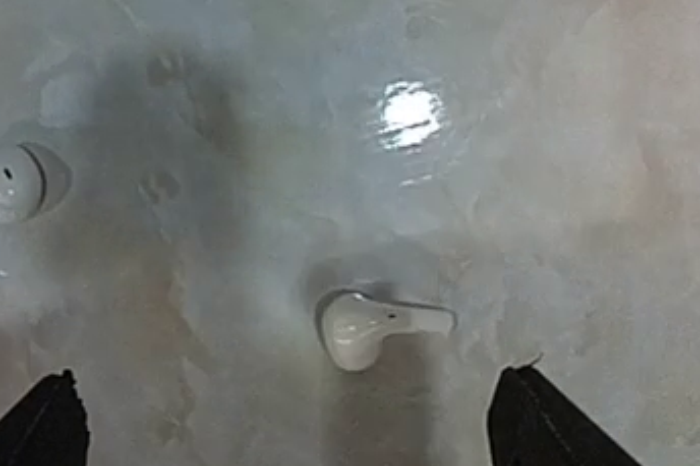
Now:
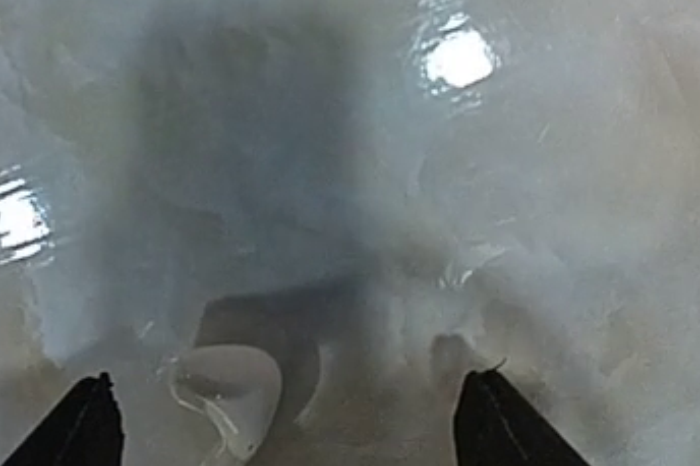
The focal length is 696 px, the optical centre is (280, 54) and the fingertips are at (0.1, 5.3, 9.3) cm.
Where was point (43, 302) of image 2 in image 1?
[189, 277]
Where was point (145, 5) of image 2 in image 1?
[301, 69]
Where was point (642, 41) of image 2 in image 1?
[627, 134]
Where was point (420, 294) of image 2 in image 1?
[465, 288]
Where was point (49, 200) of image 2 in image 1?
[207, 201]
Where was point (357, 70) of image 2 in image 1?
[441, 132]
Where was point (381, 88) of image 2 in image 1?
[456, 147]
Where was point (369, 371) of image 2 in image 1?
[424, 339]
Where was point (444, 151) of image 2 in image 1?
[492, 193]
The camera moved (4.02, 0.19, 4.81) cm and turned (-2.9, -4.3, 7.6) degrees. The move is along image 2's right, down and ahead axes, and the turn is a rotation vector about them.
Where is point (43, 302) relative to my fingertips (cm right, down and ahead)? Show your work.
Same point in image 1: (189, 277)
Lens distortion: too large to triangulate
Depth ≈ 11.6 cm
Right of the camera ≈ -4.3 cm
Down from the camera ≈ 4.5 cm
From the fingertips = (right, down, depth) − fingertips = (-4.3, 4.5, 11.6) − (0.1, 5.3, 9.3) = (-4.4, -0.8, 2.3) cm
Between the fingers? no
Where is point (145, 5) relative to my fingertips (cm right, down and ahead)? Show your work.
Same point in image 1: (301, 69)
Lens distortion: small
Corrected for the turn = (301, 69) rotated by (2.9, 4.3, -7.6) degrees = (353, 27)
Parallax in x = 353 − 145 = 208 px
Pixels from centre = 353 − 280 = 73 px
Depth = (focal length × move right − pixels from centre × move ahead) / parallax = (696 × 4.02 − 73 × 4.81) / 208 = (2797.92 − 351.13) / 208 = 2446.79 / 208 = 11.8 cm
Right of the camera = (x − centre x) × depth / focal length = (145 − 280) × 11.8 / 696 = -2.3 cm
Down from the camera = (y − centre y) × depth / focal length = (5 − 54) × 11.8 / 696 = -0.8 cm
From the fingertips = (right, down, depth) − fingertips = (-2.3, -0.8, 11.8) − (0.1, 5.3, 9.3) = (-2.4, -6.1, 2.5) cm
Between the fingers? no
